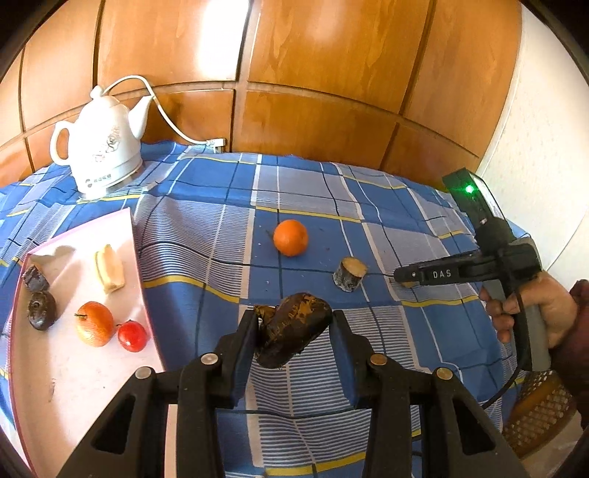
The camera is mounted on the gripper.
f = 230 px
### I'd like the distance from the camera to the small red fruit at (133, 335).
about 137 mm

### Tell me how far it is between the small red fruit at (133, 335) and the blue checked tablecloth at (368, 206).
about 391 mm

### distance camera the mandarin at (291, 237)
about 247 mm

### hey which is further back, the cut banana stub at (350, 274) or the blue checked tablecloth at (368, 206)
the blue checked tablecloth

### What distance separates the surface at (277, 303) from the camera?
about 218 mm

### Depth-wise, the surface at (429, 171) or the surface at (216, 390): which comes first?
the surface at (216, 390)

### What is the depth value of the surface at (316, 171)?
about 444 mm

